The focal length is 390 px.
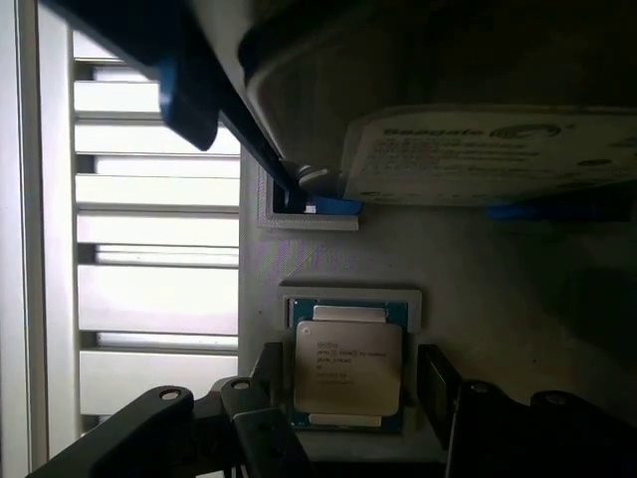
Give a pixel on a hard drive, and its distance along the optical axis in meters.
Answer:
(499,150), 0.060 meters

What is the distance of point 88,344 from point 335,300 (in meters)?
0.12

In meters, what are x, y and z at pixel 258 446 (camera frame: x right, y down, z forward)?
(-0.011, 0.039, 0.075)

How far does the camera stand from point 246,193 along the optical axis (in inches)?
6.55

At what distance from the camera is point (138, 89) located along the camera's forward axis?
170mm

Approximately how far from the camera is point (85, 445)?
7.6cm

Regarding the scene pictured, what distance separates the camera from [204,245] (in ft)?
0.57

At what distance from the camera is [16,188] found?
0.17 meters

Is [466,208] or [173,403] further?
[466,208]

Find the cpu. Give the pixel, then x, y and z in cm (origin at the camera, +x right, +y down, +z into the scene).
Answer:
[348, 367], at (1.2, 4.9, 15.3)

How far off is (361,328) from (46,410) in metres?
0.15

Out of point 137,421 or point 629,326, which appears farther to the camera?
point 629,326

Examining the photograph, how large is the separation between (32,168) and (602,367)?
0.864 feet

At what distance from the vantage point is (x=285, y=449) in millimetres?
74

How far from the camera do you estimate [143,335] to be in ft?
0.58

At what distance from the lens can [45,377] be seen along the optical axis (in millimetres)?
182

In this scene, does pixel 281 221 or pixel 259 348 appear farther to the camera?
pixel 259 348

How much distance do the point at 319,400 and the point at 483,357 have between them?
0.07 m

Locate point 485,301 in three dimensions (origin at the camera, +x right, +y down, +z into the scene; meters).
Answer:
(0.070, 0.024, 0.163)
